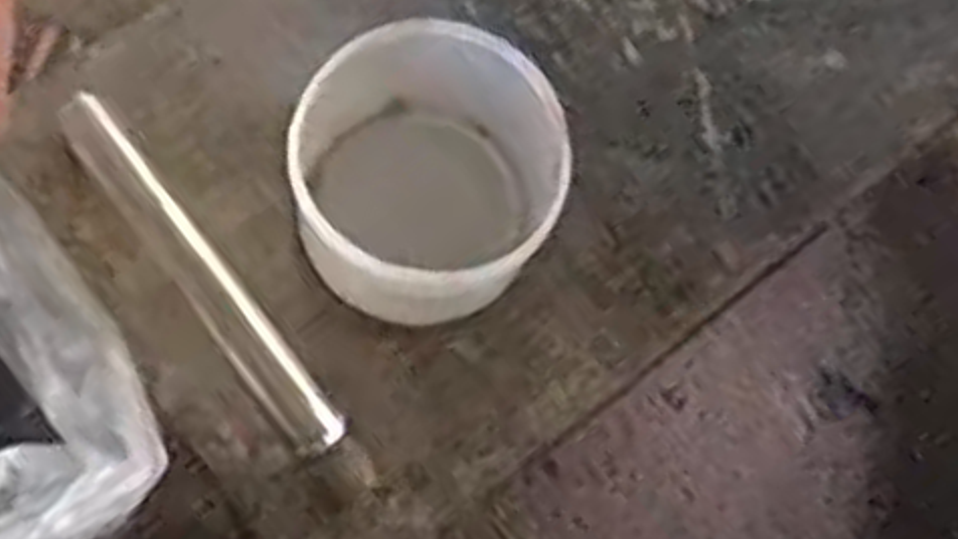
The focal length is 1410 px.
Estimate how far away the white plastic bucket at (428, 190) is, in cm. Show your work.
Opposite edges: (428, 18), (428, 327)
Physical span: about 13.8 cm
Apparent span = 327 - 18 = 309 px
Depth = focal length * physical span / apparent span = 1410 * 13.8 / 309 = 63.0 cm
